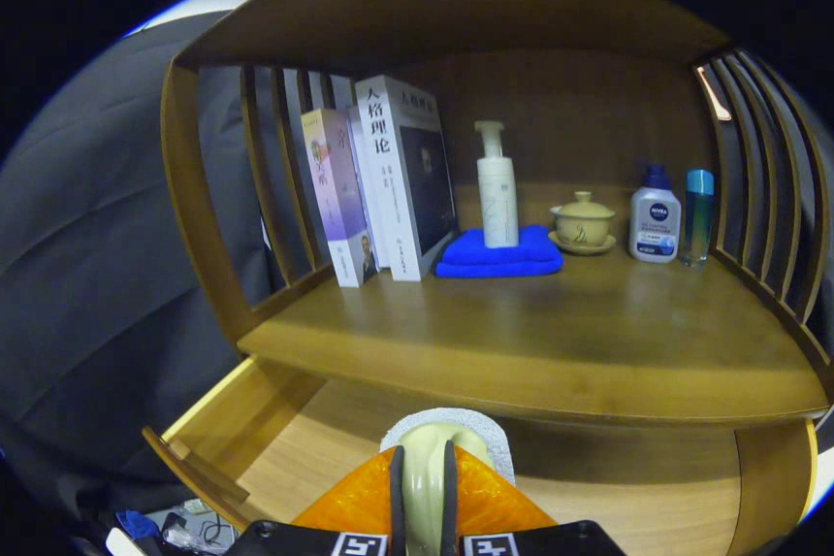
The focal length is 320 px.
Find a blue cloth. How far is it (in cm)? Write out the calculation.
Pixel: (468, 259)
Edges: (442, 255), (557, 249)
Size in pixels = sqrt((557 - 442)**2 + (255 - 249)**2) = 115 px
True size ~ 12.2 cm
Depth = focal length * true size / size in pixels = 320 * 12.2 / 115 = 33.9 cm
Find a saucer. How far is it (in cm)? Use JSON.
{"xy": [567, 246], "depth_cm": 34.3}
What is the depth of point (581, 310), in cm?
24.2
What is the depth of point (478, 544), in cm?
5.9
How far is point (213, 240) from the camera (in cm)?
22.8
